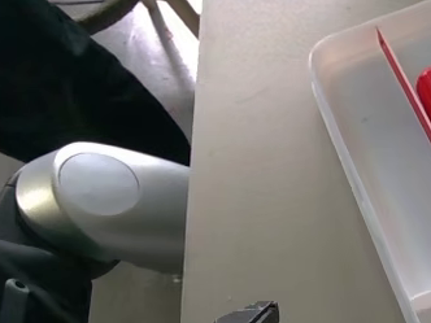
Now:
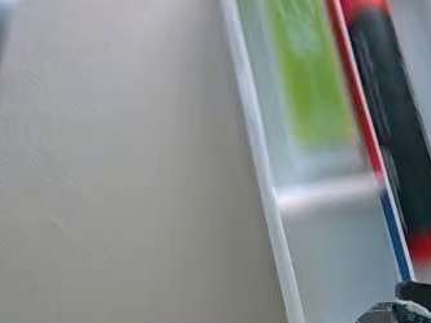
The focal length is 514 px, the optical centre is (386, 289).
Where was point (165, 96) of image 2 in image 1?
[305, 234]
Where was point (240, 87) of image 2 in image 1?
[362, 211]
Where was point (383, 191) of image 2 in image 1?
out of view
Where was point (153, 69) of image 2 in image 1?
[292, 214]
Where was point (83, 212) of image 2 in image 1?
out of view
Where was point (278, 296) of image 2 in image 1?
out of view
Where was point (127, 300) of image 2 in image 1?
out of view
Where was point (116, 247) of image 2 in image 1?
out of view
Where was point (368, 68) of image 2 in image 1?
out of view
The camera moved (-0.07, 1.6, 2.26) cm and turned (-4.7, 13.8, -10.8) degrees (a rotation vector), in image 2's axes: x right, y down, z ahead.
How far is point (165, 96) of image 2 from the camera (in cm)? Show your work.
Same point in image 1: (305, 234)
Lens distortion: small
With the camera's turn undone = (305, 234) rotated by (4.7, -13.8, 10.8) degrees = (186, 158)
Shift in y = 158 - 96 = 62 px
Pixels from centre = 158 - 289 = -131 px
Depth = (focal length * move down - pixels from centre * move ahead) / shift = (514 * 1.6 - (-131) * 2.26) / 62 = (822.4 - (-296.06)) / 62 = 1118.46 / 62 = 18.0 cm
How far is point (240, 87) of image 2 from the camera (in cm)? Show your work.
Same point in image 1: (362, 211)
Lens distortion: small
With the camera's turn undone = (362, 211) rotated by (4.7, -13.8, 10.8) degrees = (254, 148)
Shift in y = 148 - 87 = 61 px
Pixels from centre = 148 - 289 = -141 px
Depth = (focal length * move down - pixels from centre * move ahead) / shift = (514 * 1.6 - (-141) * 2.26) / 61 = (822.4 - (-318.66)) / 61 = 1141.06 / 61 = 18.7 cm
